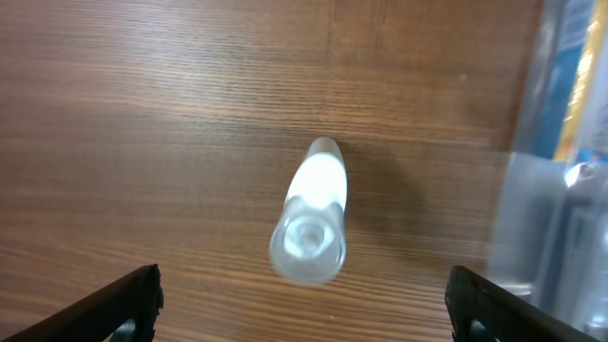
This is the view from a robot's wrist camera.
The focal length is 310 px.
the container at 563,181 range from camera = 23.6cm
lens-to-bottle at 310,214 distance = 12.1cm
depth of pixel 209,42 = 24.4cm
range pixel 209,42 to the bottle at 310,214 = 18.7cm
pixel 157,100 observed depth = 25.8cm
pixel 571,199 depth (from camera) = 23.8cm
pixel 152,213 camera range = 27.9cm
nearer of pixel 142,324 and pixel 390,252 = pixel 142,324
